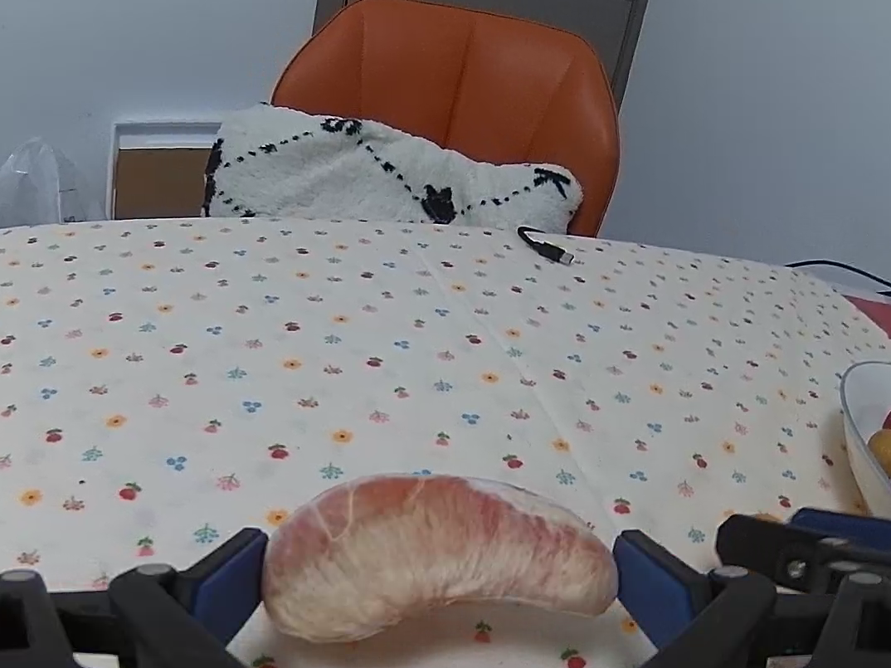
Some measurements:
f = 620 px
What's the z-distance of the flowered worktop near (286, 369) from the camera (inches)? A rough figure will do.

10 in

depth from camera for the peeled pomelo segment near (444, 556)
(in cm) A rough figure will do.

14 cm

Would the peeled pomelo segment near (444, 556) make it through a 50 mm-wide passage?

yes

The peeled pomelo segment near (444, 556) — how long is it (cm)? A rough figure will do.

8 cm

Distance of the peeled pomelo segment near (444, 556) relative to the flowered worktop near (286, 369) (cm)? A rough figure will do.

15 cm

